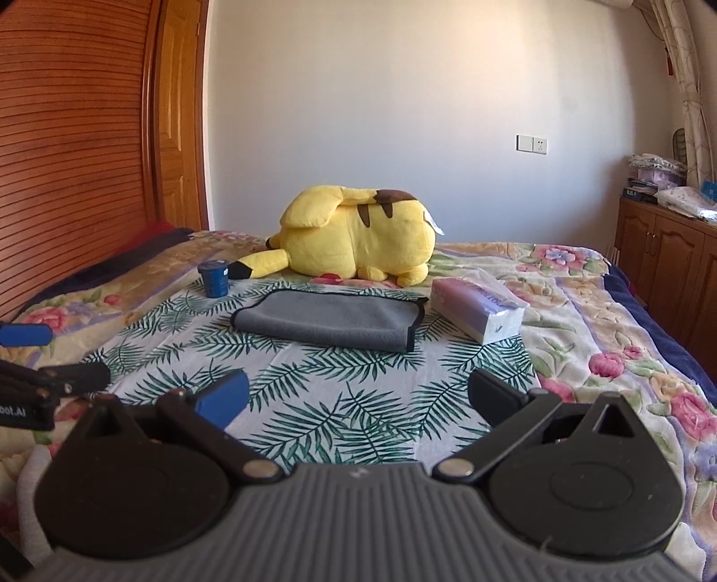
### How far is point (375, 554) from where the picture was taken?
Roughly 0.037 metres.

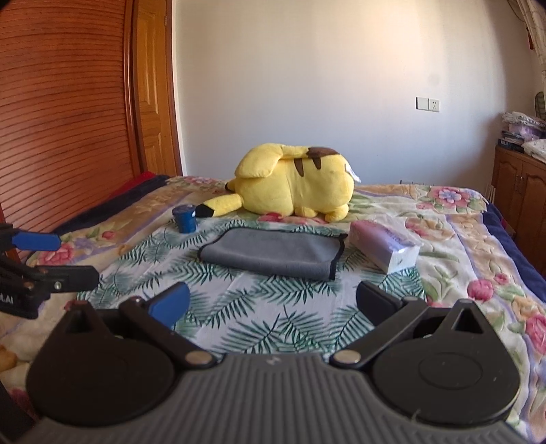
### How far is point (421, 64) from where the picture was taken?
Roughly 1.224 metres.

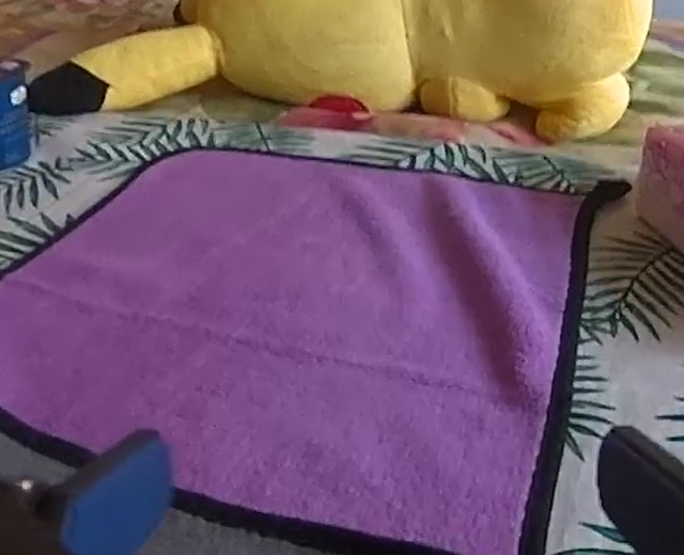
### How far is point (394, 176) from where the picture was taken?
Roughly 0.481 metres.

